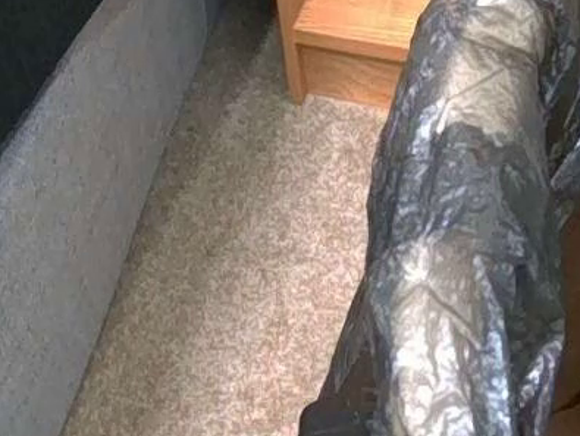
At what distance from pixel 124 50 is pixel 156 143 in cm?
9.2

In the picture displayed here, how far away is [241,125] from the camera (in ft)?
2.399

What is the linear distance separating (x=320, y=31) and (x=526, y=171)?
1.924 ft

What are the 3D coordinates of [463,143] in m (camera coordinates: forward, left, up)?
(0.124, -0.030, 0.010)

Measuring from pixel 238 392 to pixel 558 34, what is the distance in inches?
17.40

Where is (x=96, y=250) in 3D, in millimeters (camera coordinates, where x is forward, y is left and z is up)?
(588, 151, -20)

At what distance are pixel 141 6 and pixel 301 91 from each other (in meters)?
0.173

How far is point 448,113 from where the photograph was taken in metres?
0.130

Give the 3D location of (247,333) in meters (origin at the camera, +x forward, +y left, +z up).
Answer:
(0.594, 0.033, -0.072)

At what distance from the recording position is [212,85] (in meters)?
0.766

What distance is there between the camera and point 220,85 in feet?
2.513

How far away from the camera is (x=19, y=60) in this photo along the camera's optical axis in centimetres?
46.3

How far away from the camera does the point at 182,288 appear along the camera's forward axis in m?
0.629

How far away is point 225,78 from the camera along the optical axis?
0.771 metres

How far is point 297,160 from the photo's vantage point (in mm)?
698

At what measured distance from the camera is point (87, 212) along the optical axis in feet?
1.860
